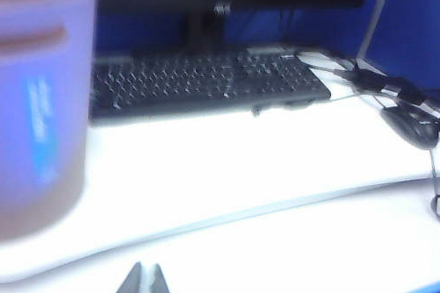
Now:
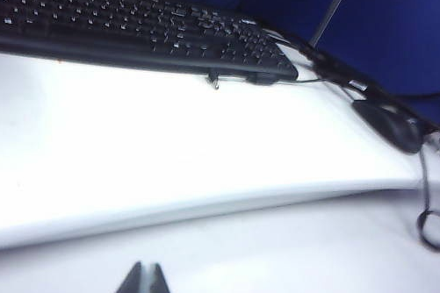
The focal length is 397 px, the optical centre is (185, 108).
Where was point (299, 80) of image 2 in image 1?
[332, 99]
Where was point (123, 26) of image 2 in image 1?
[187, 89]
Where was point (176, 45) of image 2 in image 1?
[225, 94]
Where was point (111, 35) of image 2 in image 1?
[180, 97]
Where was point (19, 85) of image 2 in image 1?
[129, 147]
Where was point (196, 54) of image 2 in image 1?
[242, 97]
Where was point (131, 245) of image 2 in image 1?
[206, 237]
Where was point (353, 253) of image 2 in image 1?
[370, 231]
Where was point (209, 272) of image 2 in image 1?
[257, 250]
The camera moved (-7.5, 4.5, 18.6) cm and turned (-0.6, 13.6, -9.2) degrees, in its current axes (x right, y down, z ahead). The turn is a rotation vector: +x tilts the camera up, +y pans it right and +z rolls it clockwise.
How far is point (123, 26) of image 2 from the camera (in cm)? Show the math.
In image 1: (187, 89)
Lens distortion: small
Without the rotation = (187, 89) rotated by (0.6, -13.6, 9.2) degrees = (95, 77)
Parallax in y = 77 - 26 = 51 px
Pixels from centre = 77 - 108 = -31 px
Depth = (focal length * move down - pixels from centre * move ahead) / parallax = (397 * 4.5 - (-31) * 18.6) / 51 = (1786.5 - (-576.6)) / 51 = 2363.1 / 51 = 46.3 cm
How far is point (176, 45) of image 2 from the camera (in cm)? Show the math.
In image 1: (225, 94)
Lens distortion: small
Without the rotation = (225, 94) rotated by (0.6, -13.6, 9.2) degrees = (133, 89)
Parallax in y = 89 - 45 = 44 px
Pixels from centre = 89 - 108 = -19 px
Depth = (focal length * move down - pixels from centre * move ahead) / parallax = (397 * 4.5 - (-19) * 18.6) / 44 = (1786.5 - (-353.4)) / 44 = 2139.9 / 44 = 48.6 cm
